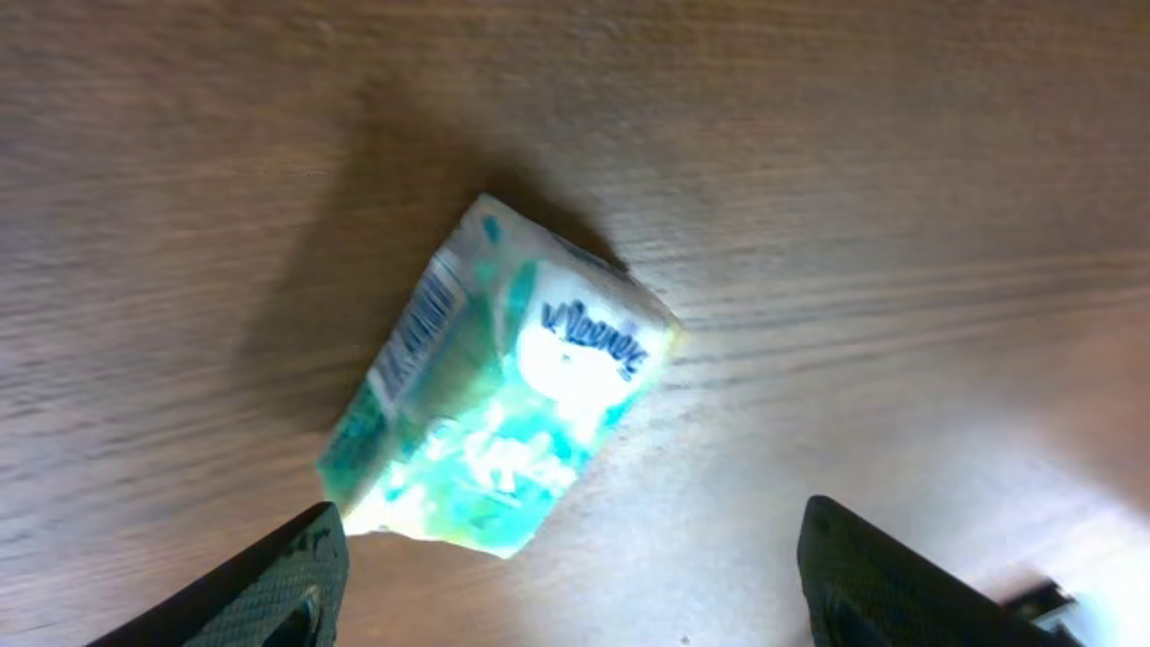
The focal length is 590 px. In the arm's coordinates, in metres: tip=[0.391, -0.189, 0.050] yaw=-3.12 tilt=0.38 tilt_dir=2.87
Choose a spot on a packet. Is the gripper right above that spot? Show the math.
Packet: at (525, 353)
Spot straight below the gripper: (528, 436)
Offset right in the image ≈ 0.000 m
Offset up in the image ≈ 0.020 m
Image right, in the arm's axes = (cos(yaw), sin(yaw)) = (cos(-3.12), sin(-3.12)) = (-1.000, -0.022)
Image up, in the arm's axes = (-sin(yaw), cos(yaw)) = (0.022, -1.000)
Move = offset right × image right + offset up × image up = 0.000 × (-1.000, -0.022) + 0.020 × (0.022, -1.000) = (0.000, -0.020) m
New position = tip + move = (0.391, -0.189) + (0.000, -0.020) = (0.391, -0.209) m
Distance to move = √(0.000² + (-0.020)²) = 0.02000 m
Lined up (within 0.02 m)? 0.02000 ≥ 0.02, so no
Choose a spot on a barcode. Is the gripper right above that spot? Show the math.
Barcode: at (428, 308)
Spot straight below the gripper: (528, 436)
Offset right in the image ≈ -0.013 m
Offset up in the image ≈ 0.019 m
Image right, in the arm's axes = (cos(yaw), sin(yaw)) = (cos(-3.12), sin(-3.12)) = (-1.000, -0.022)
Image up, in the arm's axes = (-sin(yaw), cos(yaw)) = (0.022, -1.000)
Move = offset right × image right + offset up × image up = -0.013 × (-1.000, -0.022) + 0.019 × (0.022, -1.000) = (0.013, -0.019) m
New position = tip + move = (0.391, -0.189) + (0.013, -0.019) = (0.404, -0.208) m
Distance to move = √(0.013² + (-0.019)²) = 0.023 m
Lined up (within 0.02 m)? 0.023 ≥ 0.02, so no
